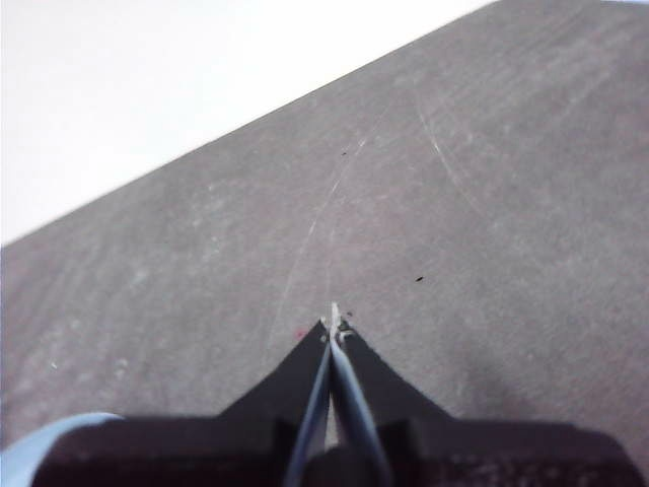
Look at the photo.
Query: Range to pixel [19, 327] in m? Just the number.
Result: 0.491
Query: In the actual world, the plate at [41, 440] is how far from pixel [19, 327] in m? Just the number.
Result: 0.244
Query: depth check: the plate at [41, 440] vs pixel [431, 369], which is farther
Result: plate at [41, 440]
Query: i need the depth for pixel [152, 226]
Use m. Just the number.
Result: 0.558
